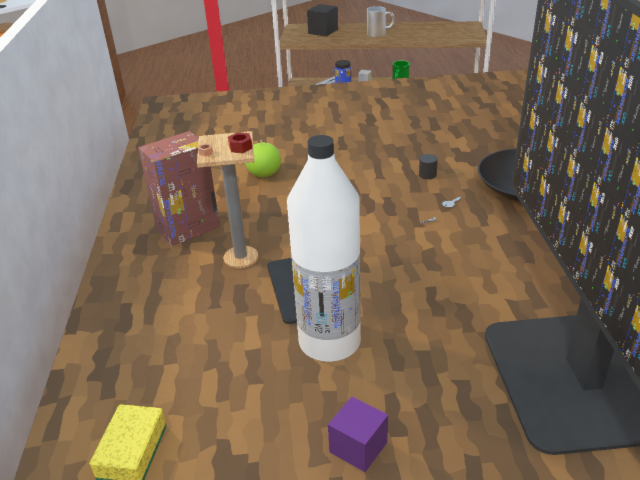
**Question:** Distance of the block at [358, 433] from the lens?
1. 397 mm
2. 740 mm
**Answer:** 2

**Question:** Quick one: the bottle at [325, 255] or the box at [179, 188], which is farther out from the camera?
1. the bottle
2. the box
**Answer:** 2

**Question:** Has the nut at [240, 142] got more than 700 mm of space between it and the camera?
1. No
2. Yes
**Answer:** 2

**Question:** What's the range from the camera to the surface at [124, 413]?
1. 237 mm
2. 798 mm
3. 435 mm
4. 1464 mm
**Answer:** 2

